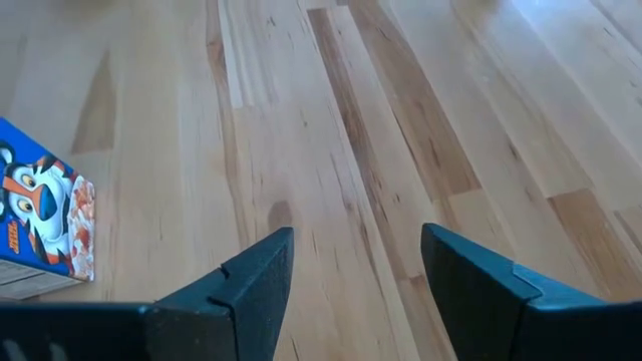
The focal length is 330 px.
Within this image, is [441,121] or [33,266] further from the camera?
[441,121]

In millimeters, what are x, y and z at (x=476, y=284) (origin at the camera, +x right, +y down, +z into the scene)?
(33, 23, 72)

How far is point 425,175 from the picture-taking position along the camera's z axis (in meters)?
0.25

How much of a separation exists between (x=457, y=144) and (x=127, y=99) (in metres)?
0.28

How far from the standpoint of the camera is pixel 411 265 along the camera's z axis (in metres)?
0.22

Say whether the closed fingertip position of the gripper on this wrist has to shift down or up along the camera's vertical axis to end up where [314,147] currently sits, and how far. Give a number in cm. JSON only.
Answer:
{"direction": "up", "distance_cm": 4.4}

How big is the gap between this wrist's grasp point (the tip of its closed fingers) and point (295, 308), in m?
0.12

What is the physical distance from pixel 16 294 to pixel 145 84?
0.18 m

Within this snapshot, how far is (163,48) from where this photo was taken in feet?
1.00

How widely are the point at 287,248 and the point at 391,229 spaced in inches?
5.84

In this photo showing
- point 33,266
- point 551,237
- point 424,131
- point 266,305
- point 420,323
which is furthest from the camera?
point 424,131

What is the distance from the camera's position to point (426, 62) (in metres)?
0.31

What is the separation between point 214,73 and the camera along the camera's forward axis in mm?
292

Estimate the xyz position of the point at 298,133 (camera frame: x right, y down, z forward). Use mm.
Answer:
(-23, -37, 265)

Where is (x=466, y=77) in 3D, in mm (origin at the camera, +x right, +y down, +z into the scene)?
(129, -95, 300)

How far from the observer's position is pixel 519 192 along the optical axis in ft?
0.81

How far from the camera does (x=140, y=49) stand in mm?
303

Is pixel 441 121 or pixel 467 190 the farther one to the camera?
pixel 441 121

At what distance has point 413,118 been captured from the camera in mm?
276

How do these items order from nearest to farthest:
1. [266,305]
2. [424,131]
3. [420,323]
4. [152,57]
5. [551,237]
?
[266,305] → [420,323] → [551,237] → [424,131] → [152,57]

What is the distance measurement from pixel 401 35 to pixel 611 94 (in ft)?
0.66

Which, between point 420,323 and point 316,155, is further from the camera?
point 316,155

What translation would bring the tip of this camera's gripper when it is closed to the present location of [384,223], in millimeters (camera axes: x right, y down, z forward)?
(31, 12, 123)

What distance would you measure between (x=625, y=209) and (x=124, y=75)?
423 millimetres

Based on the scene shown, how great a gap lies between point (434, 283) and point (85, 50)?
1.185ft

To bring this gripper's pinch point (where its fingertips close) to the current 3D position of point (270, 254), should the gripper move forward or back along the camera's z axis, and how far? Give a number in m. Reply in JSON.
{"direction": "back", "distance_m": 0.029}

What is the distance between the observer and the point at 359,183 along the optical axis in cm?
24.6
